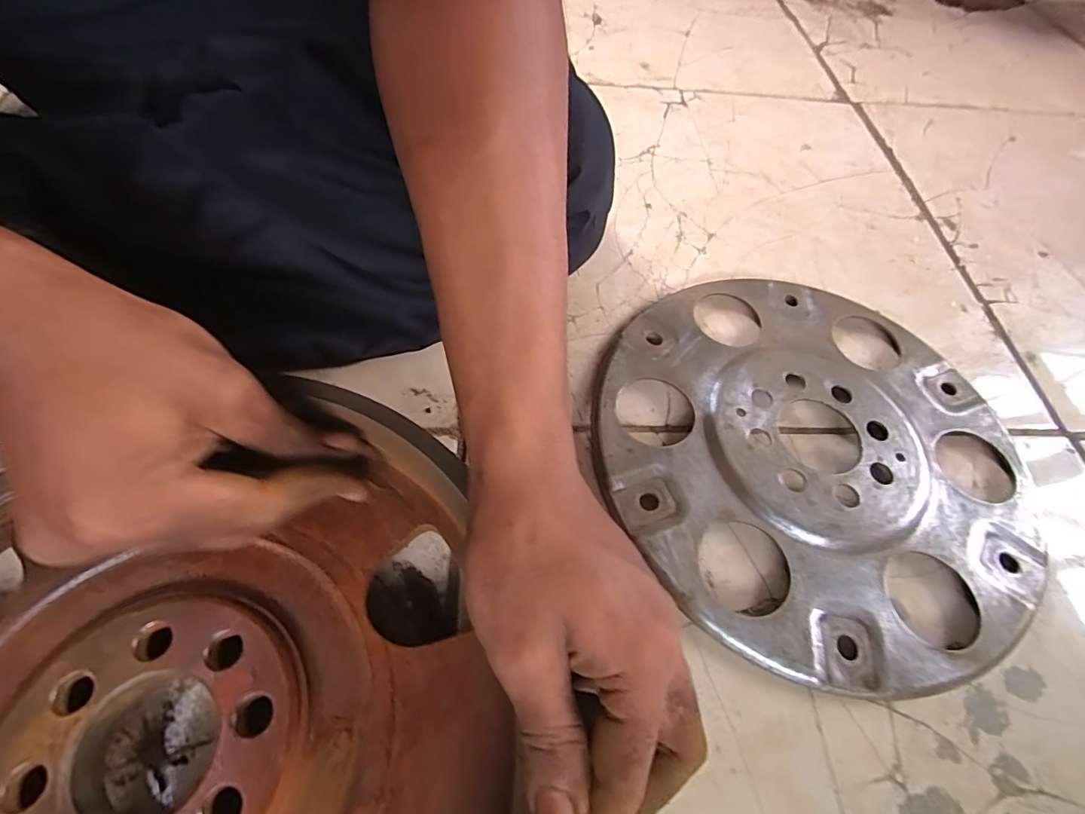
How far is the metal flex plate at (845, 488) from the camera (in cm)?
29.7
